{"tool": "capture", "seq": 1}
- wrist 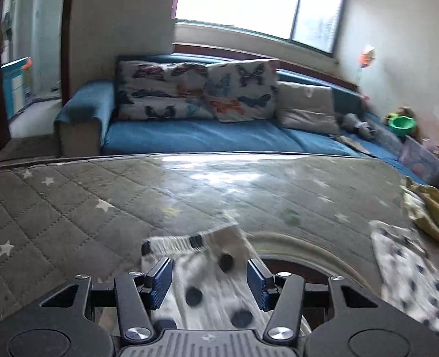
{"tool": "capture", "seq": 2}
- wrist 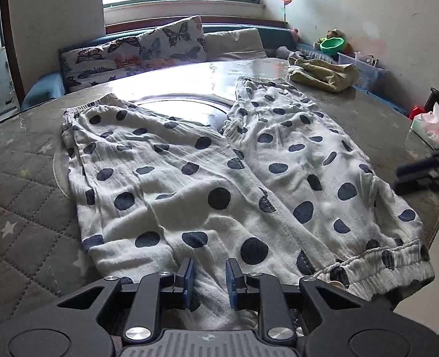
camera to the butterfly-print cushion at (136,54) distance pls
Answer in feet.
~5.4 ft
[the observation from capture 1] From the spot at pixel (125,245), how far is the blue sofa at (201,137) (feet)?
~3.6 ft
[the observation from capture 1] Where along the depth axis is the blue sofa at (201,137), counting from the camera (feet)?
~4.3 ft
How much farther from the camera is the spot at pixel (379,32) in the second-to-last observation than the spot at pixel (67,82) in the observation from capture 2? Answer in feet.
1.8 ft
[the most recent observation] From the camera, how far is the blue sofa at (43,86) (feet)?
~3.7 ft
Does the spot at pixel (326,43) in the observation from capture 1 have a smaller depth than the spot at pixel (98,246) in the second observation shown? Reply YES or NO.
NO
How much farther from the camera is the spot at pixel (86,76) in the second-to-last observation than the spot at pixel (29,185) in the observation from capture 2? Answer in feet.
4.2 ft
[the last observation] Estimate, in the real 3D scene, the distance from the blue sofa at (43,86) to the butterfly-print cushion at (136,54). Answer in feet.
~2.5 ft
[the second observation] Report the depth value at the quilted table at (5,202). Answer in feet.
~0.7 ft
